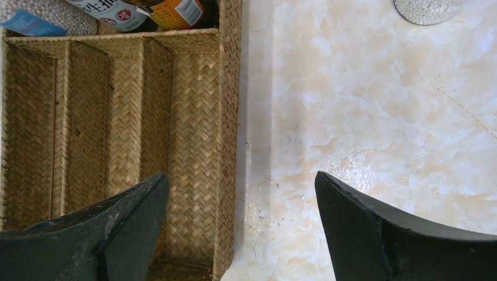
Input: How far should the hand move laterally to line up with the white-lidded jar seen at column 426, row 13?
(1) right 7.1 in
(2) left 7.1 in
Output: (1) right 7.1 in
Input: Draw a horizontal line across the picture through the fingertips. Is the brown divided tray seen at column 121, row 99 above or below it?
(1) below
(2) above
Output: (2) above
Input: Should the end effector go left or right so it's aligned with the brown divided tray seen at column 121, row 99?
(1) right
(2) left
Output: (2) left
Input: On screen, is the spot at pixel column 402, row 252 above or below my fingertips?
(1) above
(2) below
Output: (2) below
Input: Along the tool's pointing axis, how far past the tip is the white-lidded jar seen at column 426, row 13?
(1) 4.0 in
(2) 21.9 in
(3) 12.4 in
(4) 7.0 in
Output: (4) 7.0 in
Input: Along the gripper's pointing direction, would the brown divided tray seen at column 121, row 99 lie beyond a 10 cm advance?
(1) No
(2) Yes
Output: (2) Yes
